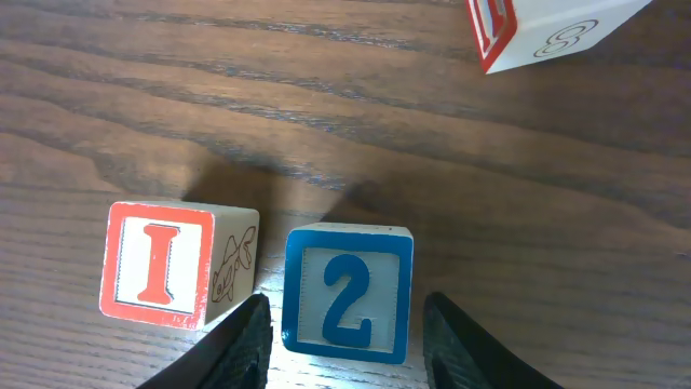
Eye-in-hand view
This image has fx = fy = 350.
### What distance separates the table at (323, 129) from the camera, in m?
0.114

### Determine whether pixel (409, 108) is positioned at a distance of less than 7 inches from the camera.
yes

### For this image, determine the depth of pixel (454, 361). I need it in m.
0.065

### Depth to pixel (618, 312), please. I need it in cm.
9.9

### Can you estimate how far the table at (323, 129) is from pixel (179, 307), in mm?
66

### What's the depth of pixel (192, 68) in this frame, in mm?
122

